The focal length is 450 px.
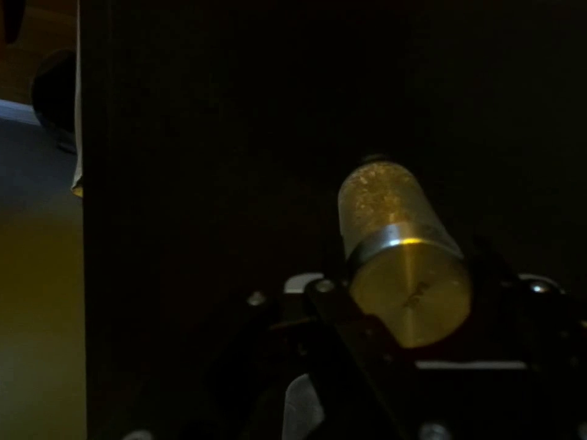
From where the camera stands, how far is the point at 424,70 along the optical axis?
0.210 m

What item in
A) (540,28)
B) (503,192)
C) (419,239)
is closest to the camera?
(419,239)

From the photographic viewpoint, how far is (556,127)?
0.217 metres

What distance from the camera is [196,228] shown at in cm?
25.3

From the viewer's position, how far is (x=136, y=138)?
0.232 metres

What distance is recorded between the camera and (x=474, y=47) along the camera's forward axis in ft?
0.669

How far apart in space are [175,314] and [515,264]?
20.4cm

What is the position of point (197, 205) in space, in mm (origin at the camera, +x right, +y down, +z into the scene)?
(-51, -8, 246)

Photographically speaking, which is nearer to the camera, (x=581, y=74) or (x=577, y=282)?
(x=581, y=74)

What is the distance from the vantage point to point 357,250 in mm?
162

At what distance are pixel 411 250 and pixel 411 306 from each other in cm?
2.1

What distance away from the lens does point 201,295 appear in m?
0.271

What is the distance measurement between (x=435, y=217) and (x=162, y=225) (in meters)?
0.150

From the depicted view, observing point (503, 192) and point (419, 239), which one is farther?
point (503, 192)

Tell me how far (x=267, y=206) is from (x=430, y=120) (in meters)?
0.096

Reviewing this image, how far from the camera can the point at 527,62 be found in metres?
0.205

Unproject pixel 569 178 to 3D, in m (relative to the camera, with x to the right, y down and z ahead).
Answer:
(0.145, -0.022, 0.228)

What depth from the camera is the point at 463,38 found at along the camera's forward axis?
202 millimetres

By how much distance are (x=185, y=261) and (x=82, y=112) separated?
9.4 cm

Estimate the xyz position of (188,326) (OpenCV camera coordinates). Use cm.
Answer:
(-6.4, 6.6, 28.1)

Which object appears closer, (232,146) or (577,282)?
(232,146)

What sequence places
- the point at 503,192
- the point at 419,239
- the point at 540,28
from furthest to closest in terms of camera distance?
the point at 503,192 > the point at 540,28 > the point at 419,239

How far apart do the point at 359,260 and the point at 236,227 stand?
0.109 m
